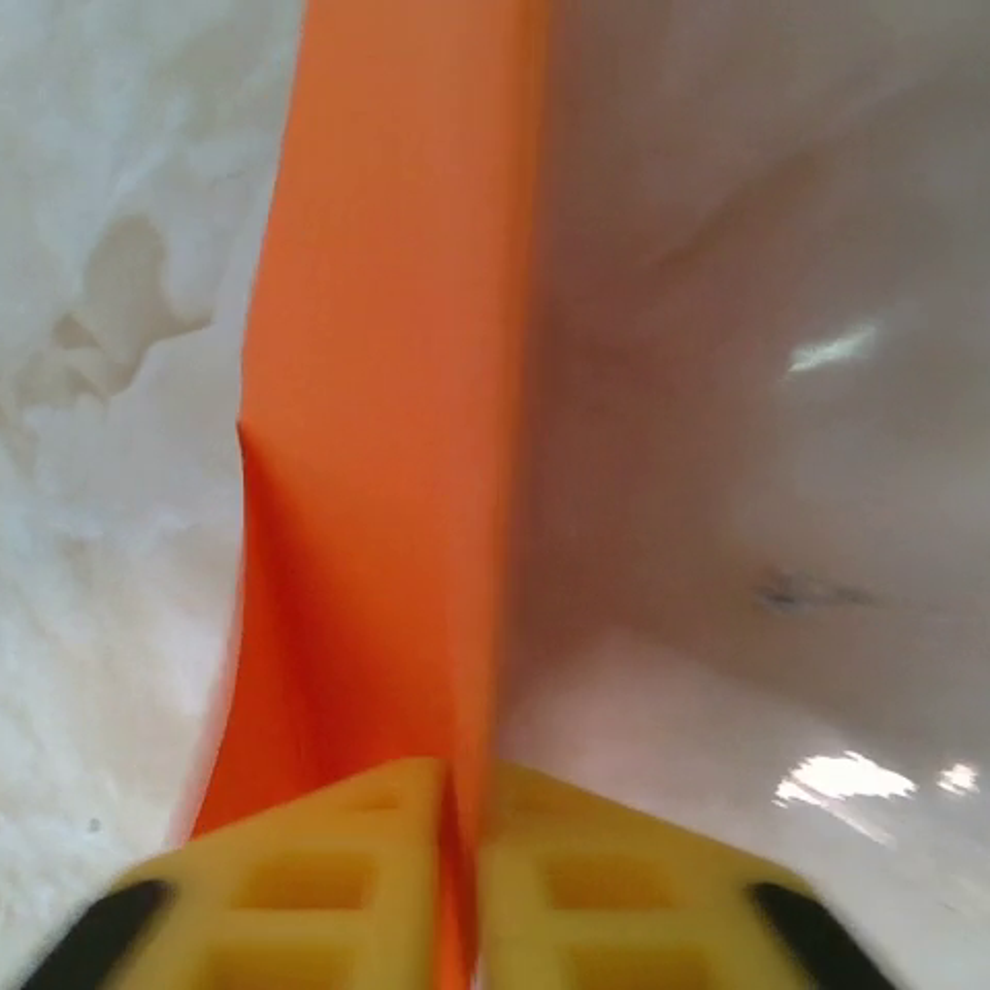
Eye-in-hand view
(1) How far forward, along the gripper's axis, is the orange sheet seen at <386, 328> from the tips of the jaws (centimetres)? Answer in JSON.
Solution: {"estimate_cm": 5.5}
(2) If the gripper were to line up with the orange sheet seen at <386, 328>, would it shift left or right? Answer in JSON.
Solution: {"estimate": "left"}
